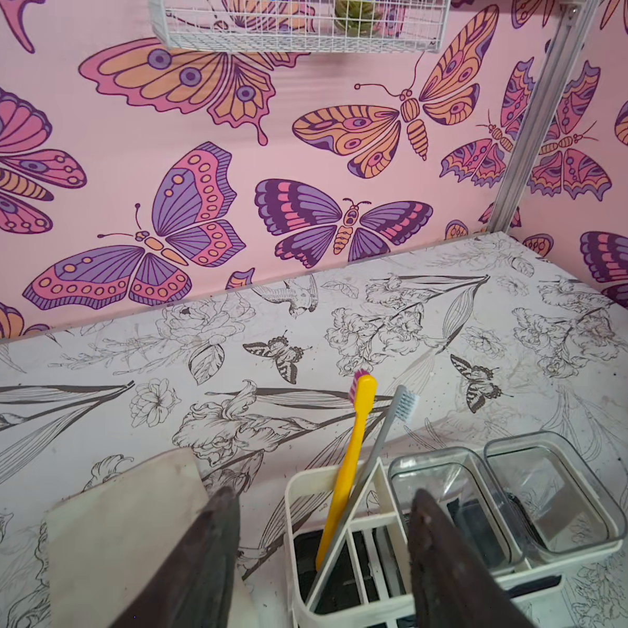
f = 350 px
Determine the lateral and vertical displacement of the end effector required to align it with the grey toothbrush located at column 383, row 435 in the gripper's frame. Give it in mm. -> right by 41, then down by 97
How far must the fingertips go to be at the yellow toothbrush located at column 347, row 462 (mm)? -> 153
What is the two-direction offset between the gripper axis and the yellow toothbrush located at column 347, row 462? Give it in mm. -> right by 15, then down by 108
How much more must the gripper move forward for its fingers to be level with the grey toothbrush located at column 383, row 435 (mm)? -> 120
